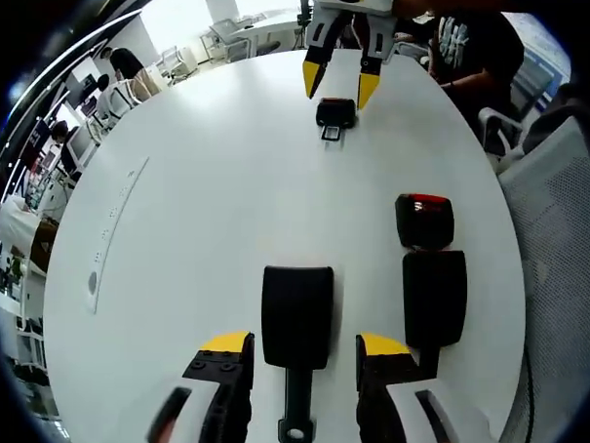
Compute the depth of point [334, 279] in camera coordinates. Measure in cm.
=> About 16.1 centimeters.
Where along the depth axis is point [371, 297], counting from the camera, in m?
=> About 0.149 meters.
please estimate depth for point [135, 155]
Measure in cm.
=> About 33.6 centimeters.
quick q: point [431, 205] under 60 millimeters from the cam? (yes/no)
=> No.
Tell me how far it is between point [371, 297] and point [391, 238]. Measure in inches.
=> About 2.2 inches.
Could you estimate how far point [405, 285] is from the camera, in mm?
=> About 140 millimeters.
